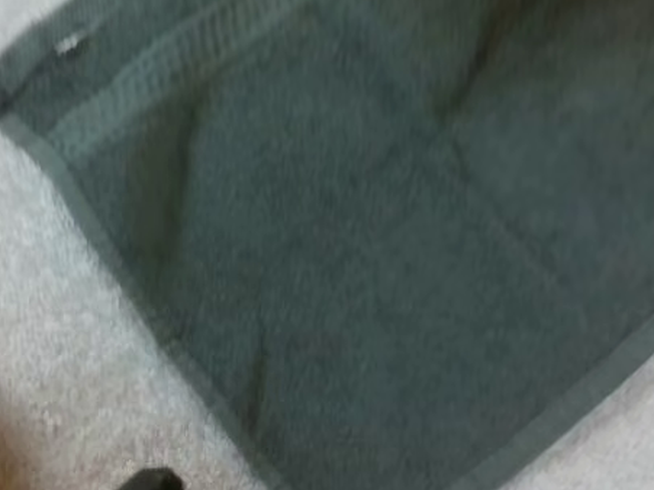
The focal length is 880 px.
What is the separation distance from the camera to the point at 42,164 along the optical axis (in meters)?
0.381

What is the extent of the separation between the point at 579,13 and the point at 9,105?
25.3cm

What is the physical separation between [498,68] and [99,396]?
22.2 centimetres

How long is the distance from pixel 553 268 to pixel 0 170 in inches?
9.25

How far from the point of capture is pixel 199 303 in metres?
0.369

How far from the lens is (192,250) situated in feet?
1.229

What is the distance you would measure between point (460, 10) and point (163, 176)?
152 mm

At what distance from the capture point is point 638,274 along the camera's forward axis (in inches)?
14.95

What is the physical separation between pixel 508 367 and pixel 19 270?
0.670 feet

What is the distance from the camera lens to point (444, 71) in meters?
0.398

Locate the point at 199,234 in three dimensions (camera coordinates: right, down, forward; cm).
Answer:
(-5.3, -0.4, 37.6)

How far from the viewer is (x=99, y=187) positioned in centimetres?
37.9

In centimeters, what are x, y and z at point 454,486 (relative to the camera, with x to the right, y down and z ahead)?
(5.2, 9.9, 35.5)

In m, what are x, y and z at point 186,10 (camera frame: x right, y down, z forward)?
(-0.060, -0.101, 0.399)

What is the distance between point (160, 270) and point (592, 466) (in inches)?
7.80

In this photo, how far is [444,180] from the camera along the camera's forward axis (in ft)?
1.267

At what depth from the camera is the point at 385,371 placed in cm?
36.5

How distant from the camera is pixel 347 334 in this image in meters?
0.369
